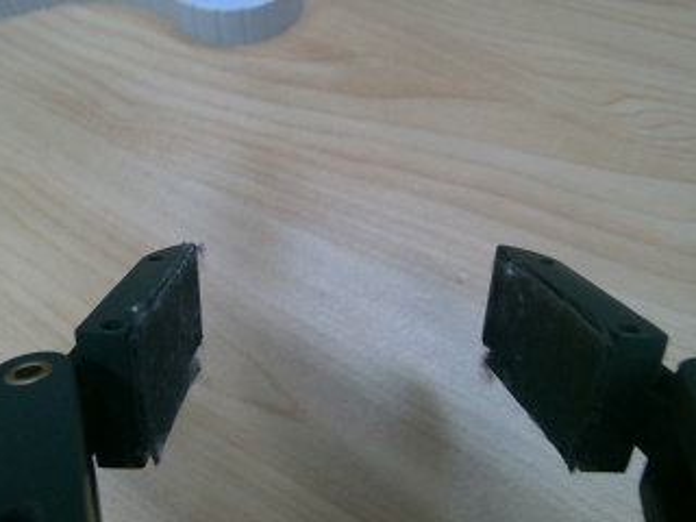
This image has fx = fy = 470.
**Question:** Is the point at 473,153 or the point at 40,446 the nearer one? Reply in plain English.
**Answer:** Looking at the point at 473,153 and the point at 40,446, what sits nearer the lens is the point at 40,446.

**Question:** Camera-to-point at 257,307 range? Reply in plain English.
**Answer:** Looking through the camera, the point at 257,307 is about 13.1 centimetres away.

**Question:** distance from camera to the point at 597,338? Reply in plain English.
**Answer:** Seen from the camera, the point at 597,338 lies at a depth of 7.2 centimetres.

**Question:** camera to the point at 294,170 distance pls
Reply in plain English.
**Answer:** The camera is separated from the point at 294,170 by 15.6 centimetres.

**Question:** i need the depth for the point at 101,327
Reply in plain English.
**Answer:** The camera is separated from the point at 101,327 by 6.5 centimetres.

**Question:** Looking at this photo, what's the depth of the point at 433,325? Reply in plain English.
**Answer:** Along the camera's viewing axis, the point at 433,325 is 13.3 centimetres out.

